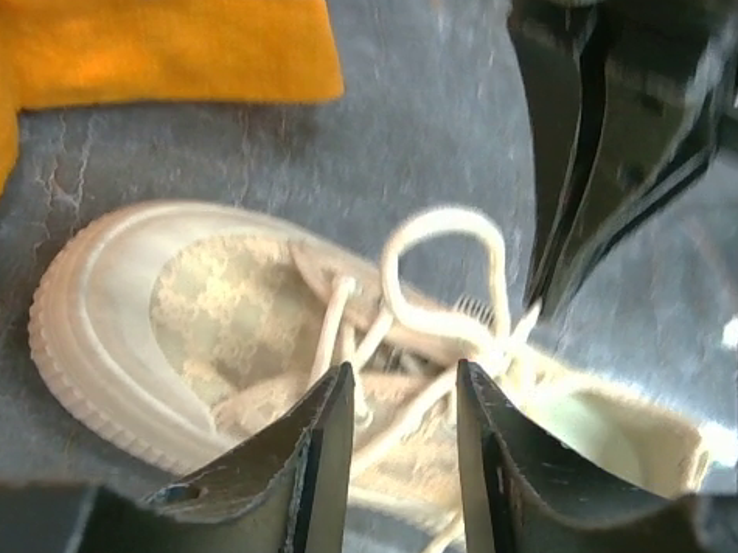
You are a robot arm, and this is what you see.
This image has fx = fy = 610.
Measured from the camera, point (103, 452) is 0.216 m away.
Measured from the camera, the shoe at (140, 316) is 0.187 m away.
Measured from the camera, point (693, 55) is 0.128 m away.
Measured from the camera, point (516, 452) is 0.089 m away.
